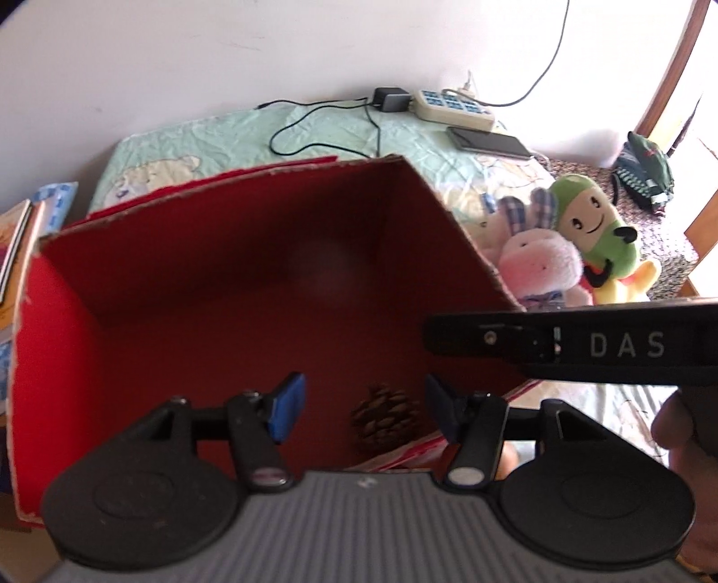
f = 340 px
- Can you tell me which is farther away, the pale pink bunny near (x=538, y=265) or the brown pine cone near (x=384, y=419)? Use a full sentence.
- Ranking the pale pink bunny near (x=538, y=265) and the brown pine cone near (x=384, y=419) by depth, the farther comes out as the pale pink bunny.
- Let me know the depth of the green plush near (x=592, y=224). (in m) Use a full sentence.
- The distance between the lens and the green plush near (x=592, y=224) is 0.280 metres.
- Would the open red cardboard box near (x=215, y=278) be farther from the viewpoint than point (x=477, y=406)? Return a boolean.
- true
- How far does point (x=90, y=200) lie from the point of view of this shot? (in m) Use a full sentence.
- Point (x=90, y=200) appears at a camera distance of 0.478 metres.
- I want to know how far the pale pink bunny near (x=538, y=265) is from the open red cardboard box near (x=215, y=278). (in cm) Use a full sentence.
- The segment joining the pale pink bunny near (x=538, y=265) and the open red cardboard box near (x=215, y=278) has a length of 27.3 centimetres.
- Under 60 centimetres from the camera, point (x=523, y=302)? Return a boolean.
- true
